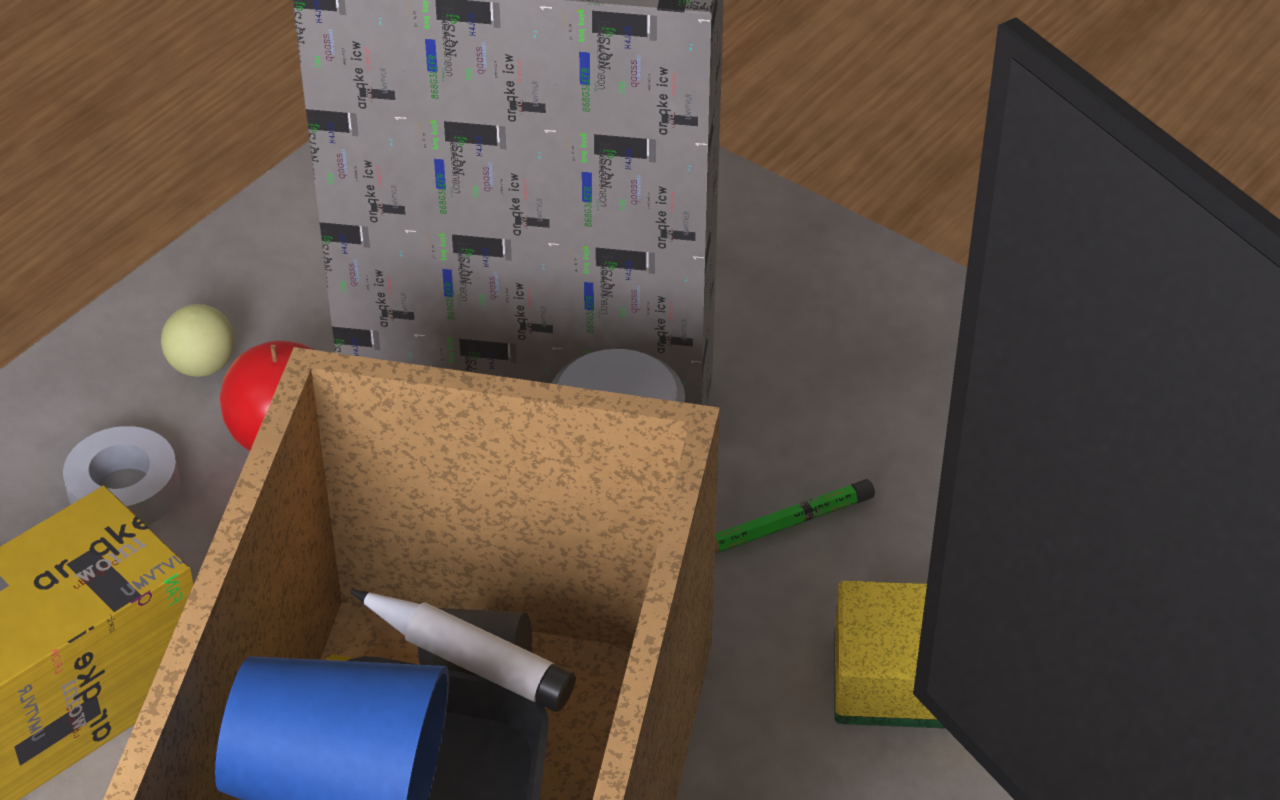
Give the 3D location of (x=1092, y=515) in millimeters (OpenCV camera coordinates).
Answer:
(166, 42, 923)

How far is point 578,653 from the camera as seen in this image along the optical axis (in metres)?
1.249

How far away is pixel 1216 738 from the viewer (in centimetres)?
91.5

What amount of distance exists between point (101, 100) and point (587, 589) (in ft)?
6.153

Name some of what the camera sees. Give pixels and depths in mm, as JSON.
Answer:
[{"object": "ball", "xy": [197, 340], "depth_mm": 1361}, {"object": "cup", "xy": [331, 730], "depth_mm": 987}]

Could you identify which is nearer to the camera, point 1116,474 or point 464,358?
point 1116,474

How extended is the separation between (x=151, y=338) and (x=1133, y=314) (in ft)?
2.342

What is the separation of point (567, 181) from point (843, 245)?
0.291m

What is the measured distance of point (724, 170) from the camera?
1.513 meters

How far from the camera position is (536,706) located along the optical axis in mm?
1093

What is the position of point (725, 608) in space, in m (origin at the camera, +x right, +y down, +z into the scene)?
(0.043, 0.106, 1.274)

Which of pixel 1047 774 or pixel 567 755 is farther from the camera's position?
pixel 567 755

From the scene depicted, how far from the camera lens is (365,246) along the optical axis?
1269mm

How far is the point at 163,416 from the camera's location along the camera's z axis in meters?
1.368

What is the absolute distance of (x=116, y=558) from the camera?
118.8 centimetres

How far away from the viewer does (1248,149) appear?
9.465 feet

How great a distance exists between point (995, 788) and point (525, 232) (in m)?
0.354
